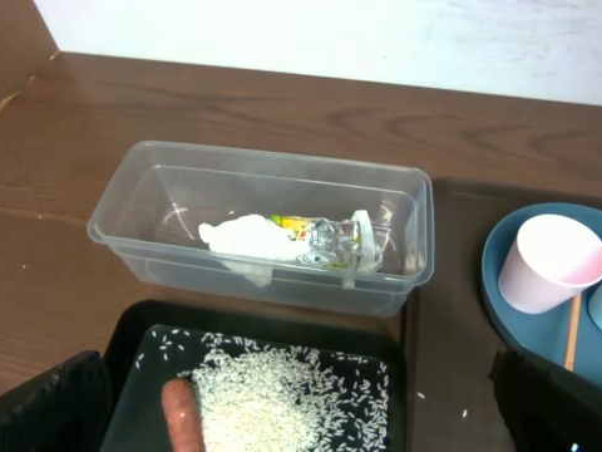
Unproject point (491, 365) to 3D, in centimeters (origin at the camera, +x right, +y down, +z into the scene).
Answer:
(18.2, 13.4, 38.8)

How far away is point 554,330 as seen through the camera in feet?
1.316

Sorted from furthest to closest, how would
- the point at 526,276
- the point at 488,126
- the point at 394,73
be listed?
the point at 394,73, the point at 488,126, the point at 526,276

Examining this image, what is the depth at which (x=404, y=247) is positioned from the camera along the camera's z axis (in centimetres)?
43.2

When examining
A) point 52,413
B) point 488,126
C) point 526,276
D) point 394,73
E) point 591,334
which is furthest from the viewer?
point 394,73

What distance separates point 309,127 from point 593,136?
401 millimetres

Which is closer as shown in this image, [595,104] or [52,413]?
[52,413]

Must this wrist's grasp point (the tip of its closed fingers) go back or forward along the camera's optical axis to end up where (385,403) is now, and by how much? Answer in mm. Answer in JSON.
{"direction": "forward", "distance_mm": 274}

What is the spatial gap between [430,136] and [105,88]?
0.519 meters

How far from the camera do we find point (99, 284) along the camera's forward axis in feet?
1.477

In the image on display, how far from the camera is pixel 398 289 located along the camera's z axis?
1.179 ft

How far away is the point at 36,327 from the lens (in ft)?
1.385

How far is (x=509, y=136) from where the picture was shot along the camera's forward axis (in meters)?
0.574

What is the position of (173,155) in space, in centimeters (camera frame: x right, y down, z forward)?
(-14.0, -7.8, 44.7)

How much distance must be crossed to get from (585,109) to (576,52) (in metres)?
0.094

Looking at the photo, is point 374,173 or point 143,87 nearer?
point 374,173

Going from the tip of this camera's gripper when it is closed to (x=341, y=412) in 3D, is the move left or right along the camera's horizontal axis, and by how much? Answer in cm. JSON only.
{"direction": "right", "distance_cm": 3.8}

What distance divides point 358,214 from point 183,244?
0.678 ft

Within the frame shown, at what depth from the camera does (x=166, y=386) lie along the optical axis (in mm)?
361

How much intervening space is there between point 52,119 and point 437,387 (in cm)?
64.5

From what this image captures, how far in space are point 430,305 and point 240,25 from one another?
49.7 centimetres

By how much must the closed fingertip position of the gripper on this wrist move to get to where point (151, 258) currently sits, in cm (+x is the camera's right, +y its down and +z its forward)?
(-14.0, -0.4, 28.7)

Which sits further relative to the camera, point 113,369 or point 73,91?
point 73,91

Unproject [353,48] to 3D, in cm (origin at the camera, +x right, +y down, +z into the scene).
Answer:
(7.9, -27.0, 61.8)

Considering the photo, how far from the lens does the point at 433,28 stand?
0.569 meters

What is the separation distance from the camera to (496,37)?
561 millimetres

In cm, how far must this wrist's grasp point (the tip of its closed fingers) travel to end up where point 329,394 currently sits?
30.6
